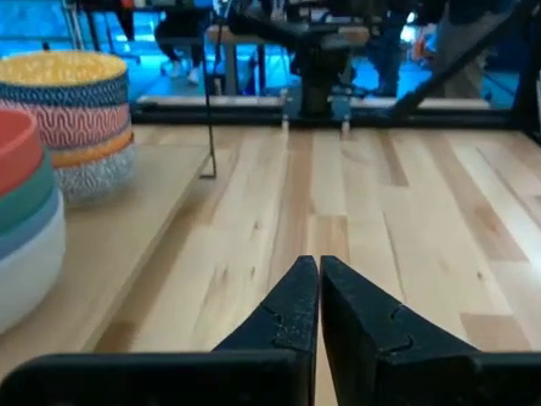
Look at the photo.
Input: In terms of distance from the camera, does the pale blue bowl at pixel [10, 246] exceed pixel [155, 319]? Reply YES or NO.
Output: NO
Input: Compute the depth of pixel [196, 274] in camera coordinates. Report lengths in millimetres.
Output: 388 millimetres
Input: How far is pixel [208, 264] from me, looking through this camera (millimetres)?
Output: 400 millimetres
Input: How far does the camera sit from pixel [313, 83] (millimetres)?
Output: 691 millimetres
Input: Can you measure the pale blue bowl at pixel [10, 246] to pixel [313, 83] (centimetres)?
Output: 56.8 centimetres
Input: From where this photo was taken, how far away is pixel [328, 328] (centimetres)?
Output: 8.9 centimetres
